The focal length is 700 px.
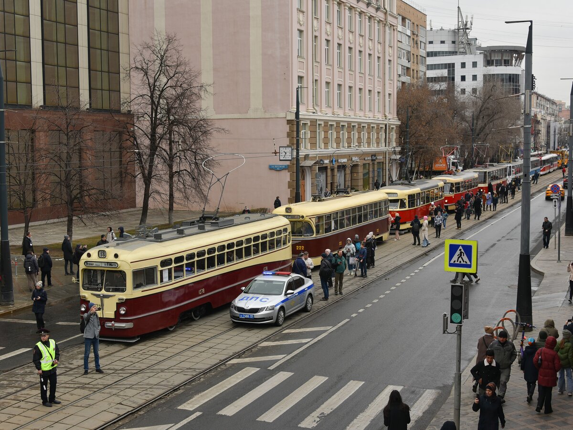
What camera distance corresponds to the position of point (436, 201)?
4959 cm

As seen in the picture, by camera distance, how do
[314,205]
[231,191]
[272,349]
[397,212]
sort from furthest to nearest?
[231,191] → [397,212] → [314,205] → [272,349]

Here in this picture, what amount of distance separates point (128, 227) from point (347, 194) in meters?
15.3

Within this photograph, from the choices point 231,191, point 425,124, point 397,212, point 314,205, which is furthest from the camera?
point 425,124

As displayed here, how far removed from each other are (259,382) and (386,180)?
60447 millimetres

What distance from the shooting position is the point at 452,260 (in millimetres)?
12734

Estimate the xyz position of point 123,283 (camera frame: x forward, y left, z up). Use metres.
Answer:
(18.67, 4.35, -1.83)

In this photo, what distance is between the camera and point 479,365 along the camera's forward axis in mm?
13023

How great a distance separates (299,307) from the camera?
22266 mm

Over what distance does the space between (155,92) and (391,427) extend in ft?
127

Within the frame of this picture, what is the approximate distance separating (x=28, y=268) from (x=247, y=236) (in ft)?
26.0

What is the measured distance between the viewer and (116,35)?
182ft

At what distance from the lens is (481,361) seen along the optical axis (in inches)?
518

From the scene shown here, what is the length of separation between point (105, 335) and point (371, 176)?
53805mm

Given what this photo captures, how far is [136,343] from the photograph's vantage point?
19141 mm

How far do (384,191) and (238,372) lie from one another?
2798cm

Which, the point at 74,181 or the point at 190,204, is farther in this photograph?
the point at 190,204

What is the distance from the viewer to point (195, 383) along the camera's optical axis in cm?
1561

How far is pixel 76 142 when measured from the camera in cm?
3566

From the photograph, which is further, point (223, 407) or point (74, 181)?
point (74, 181)

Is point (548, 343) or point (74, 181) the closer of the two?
point (548, 343)

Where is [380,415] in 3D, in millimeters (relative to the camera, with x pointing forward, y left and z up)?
(13539, -1816, -3886)

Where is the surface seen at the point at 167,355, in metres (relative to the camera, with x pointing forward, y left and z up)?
(17.83, 3.02, -3.57)
